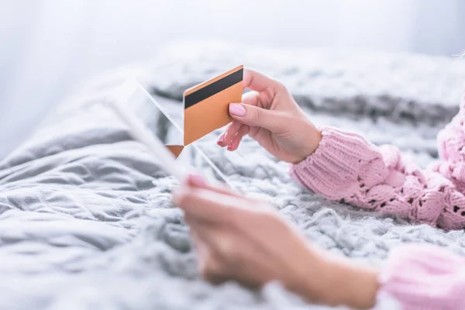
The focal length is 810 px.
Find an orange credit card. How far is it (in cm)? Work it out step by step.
Position in the image: (211, 104)
Edge pixels: (184, 144), (242, 66)
Size in the image = √((242 - 184)² + (144 - 66)²) = 97 px
Actual size ≈ 9.5 cm
Depth = focal length · actual size / size in the image = 810 · 9.5 / 97 = 79.3 cm
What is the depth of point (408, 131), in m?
1.06
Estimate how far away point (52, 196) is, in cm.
78.0
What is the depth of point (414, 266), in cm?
64.2
